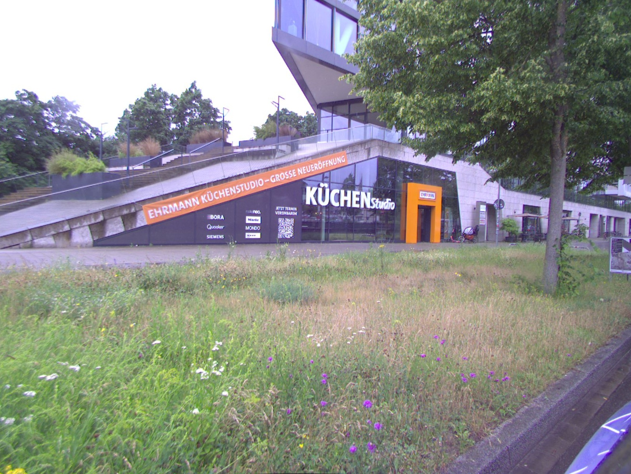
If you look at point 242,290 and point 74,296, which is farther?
point 242,290

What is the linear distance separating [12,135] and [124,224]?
26286 mm

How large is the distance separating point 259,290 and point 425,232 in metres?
25.4

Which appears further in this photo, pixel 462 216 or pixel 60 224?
pixel 462 216

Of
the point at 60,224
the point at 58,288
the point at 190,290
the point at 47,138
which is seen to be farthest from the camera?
the point at 47,138

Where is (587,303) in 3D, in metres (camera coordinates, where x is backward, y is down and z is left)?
(-6.72, 1.06, -4.52)

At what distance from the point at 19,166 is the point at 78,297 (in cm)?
3753

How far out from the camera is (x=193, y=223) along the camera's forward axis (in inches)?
680

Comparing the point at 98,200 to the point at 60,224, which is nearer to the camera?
the point at 60,224

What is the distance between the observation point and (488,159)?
10488 mm

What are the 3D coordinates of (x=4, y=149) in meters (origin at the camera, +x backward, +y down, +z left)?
(-32.61, -7.20, 26.76)

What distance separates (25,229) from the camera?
1334cm

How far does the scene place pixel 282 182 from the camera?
66.2 feet

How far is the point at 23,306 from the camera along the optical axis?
15.0 ft

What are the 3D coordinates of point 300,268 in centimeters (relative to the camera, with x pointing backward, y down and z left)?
(-855, 65, 33)

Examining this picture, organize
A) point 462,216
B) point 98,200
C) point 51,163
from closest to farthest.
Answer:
point 98,200, point 51,163, point 462,216

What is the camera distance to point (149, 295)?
582cm

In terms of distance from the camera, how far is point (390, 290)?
751cm

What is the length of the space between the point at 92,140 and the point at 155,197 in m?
32.7

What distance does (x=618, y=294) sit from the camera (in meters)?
7.74

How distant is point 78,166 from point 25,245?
6030mm

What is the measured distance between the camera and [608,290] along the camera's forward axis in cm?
823

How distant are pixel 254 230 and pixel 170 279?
503 inches
